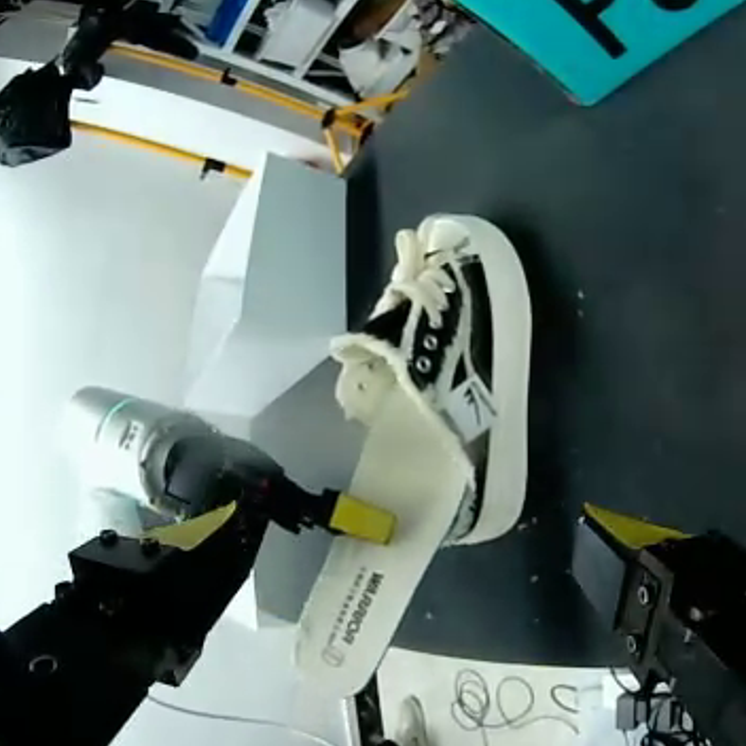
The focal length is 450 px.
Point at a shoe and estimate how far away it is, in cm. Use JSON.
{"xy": [446, 338], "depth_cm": 29.8}
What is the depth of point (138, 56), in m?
1.356
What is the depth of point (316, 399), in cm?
60.4
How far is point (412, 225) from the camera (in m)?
0.493
